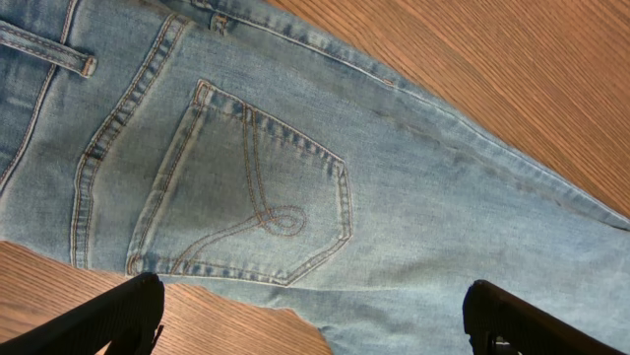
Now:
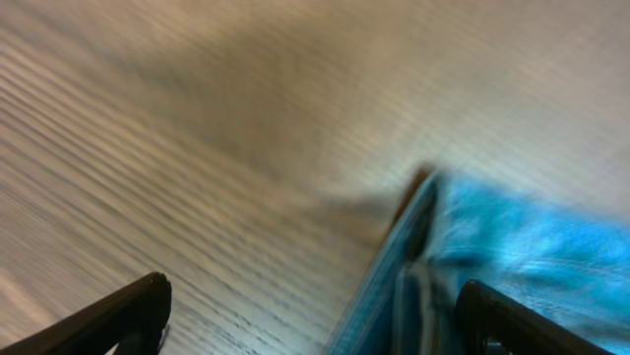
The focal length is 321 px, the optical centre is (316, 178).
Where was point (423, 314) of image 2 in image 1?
out of view
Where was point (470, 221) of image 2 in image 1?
out of view
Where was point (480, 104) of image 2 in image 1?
out of view
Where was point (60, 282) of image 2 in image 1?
out of view
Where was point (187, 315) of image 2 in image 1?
out of view
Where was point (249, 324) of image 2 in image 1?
out of view
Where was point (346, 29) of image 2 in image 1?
out of view
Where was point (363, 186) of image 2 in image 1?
out of view
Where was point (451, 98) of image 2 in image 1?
out of view
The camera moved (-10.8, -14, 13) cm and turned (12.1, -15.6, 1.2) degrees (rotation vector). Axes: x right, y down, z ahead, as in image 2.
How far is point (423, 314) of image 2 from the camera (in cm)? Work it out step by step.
Same point in image 1: out of view, so can't triangulate
Depth by eye ≈ 13.2 cm
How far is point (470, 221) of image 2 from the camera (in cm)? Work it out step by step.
Same point in image 1: out of view, so can't triangulate
Depth by eye ≈ 13.7 cm
